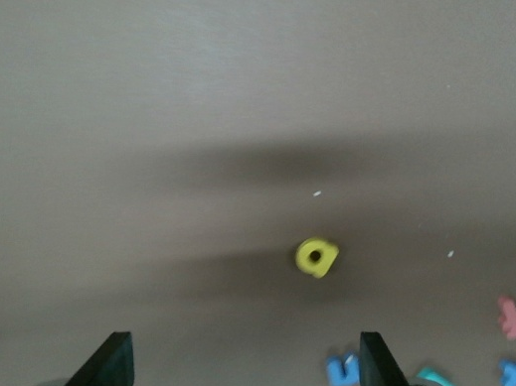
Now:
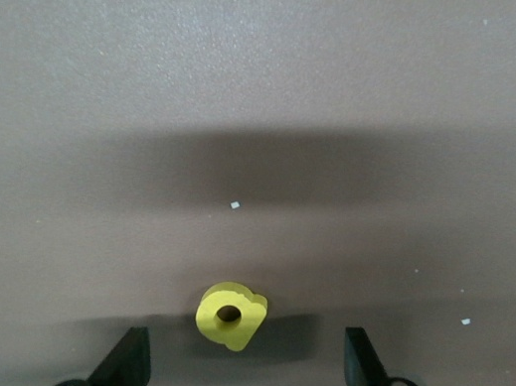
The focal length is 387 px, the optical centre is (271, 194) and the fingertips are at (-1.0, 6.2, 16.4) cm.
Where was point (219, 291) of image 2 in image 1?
[310, 242]
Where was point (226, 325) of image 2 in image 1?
[313, 262]
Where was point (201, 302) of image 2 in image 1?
[302, 245]
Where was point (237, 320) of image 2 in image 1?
[319, 259]
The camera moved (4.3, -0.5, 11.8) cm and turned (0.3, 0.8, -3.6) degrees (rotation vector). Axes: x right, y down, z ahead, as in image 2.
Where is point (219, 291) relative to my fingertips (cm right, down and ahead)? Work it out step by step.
In image 1: (310, 242)
Lens distortion: small
Without the rotation = (310, 242) rotated by (-0.3, -0.8, 3.6) degrees = (301, 246)
Shift in x = 301 - 219 = 82 px
Pixels from centre = 301 - 271 = 30 px
Depth = (focal length · move right - pixels from centre · move ahead) / shift = (387 · 4.3 - 30 · 11.8) / 82 = (1664.1 - 354) / 82 = 1310.1 / 82 = 16.0 cm
Right of the camera = (x - centre x) · depth / focal length = (219 - 271) · 16.0 / 387 = -2.1 cm
Down from the camera = (y - centre y) · depth / focal length = (291 - 194) · 16.0 / 387 = 4.0 cm
Offset = (right, down, depth) - fingertips = (-2.1, 4.0, 16.0) - (-1.0, 6.2, 16.4) = (-1.1, -2.2, -0.4) cm
Is that point where the fingertips would close? no
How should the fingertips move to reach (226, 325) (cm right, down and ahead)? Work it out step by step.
In image 1: (313, 262)
Lens distortion: small
Without the rotation = (313, 262) rotated by (-0.3, -0.8, 3.6) degrees = (303, 266)
Shift in x = 303 - 226 = 77 px
Pixels from centre = 303 - 271 = 32 px
Depth = (focal length · move right - pixels from centre · move ahead) / shift = (387 · 4.3 - 32 · 11.8) / 77 = (1664.1 - 377.6) / 77 = 1286.5 / 77 = 16.7 cm
Right of the camera = (x - centre x) · depth / focal length = (226 - 271) · 16.7 / 387 = -1.9 cm
Down from the camera = (y - centre y) · depth / focal length = (325 - 194) · 16.7 / 387 = 5.7 cm
Offset = (right, down, depth) - fingertips = (-1.9, 5.7, 16.7) - (-1.0, 6.2, 16.4) = (-0.9, -0.5, 0.3) cm
Is that point where the fingertips would close? yes
